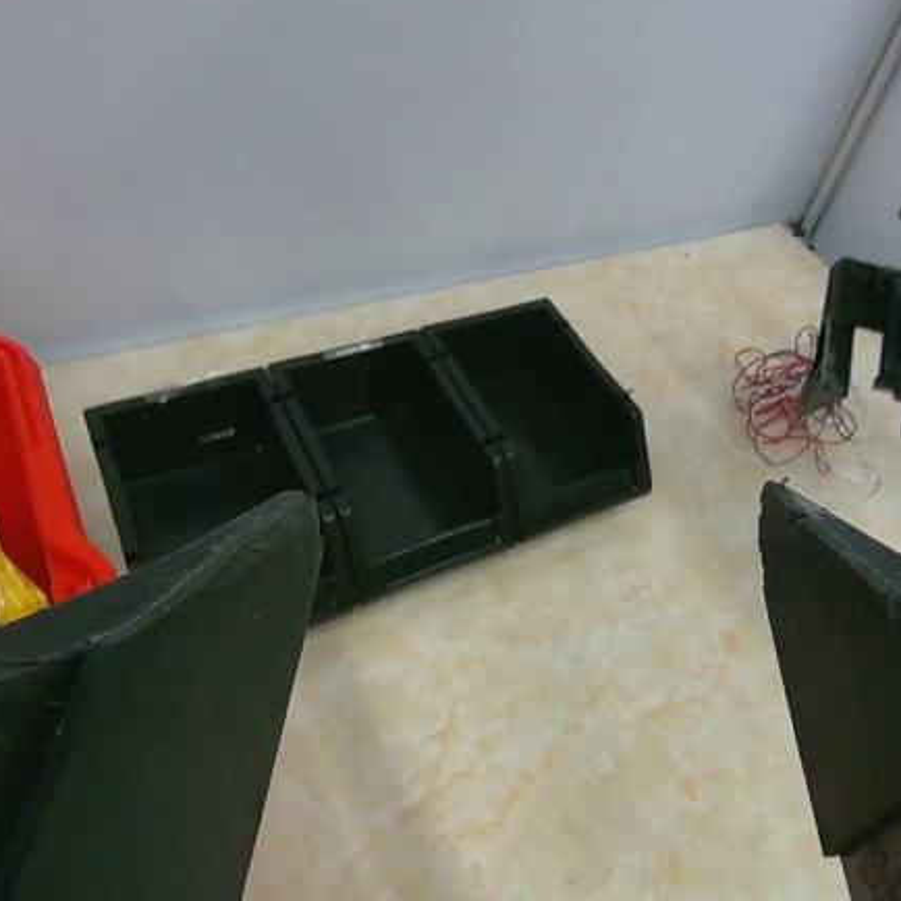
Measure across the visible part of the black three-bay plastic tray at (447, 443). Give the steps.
Real size ≈ 36.0 cm
Edges: (120, 535), (635, 405)
Size in pixels = √((635 - 120)² + (535 - 405)²) = 531 px
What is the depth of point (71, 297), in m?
0.637
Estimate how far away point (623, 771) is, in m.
0.506
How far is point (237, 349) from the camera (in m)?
0.697
